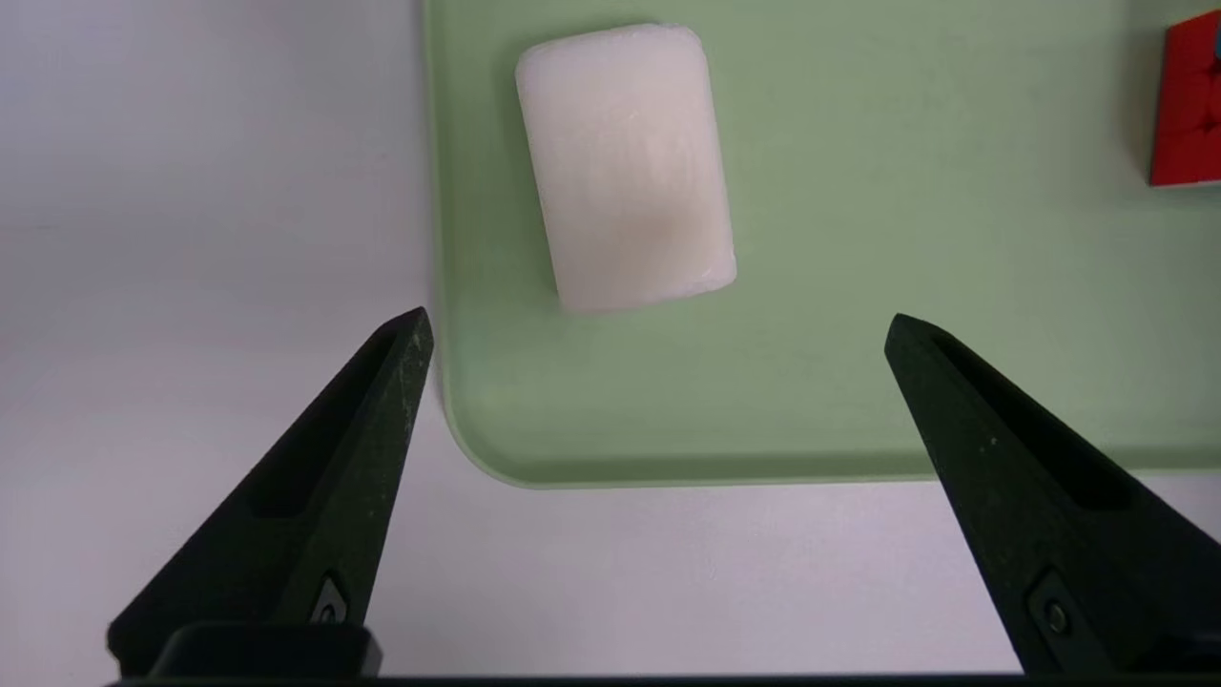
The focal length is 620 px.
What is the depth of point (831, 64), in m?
0.216
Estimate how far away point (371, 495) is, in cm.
9.1
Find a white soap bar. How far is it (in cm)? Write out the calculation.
Position in the image: (624, 167)
Endpoints: (536, 185), (720, 149)
Size in pixels = √((720 - 536)² + (185 - 149)²) = 187 px
Actual size ≈ 5.9 cm
Distance = focal length · actual size / size in pixels = 620 · 5.9 / 187 = 19.6 cm
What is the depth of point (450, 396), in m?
0.223
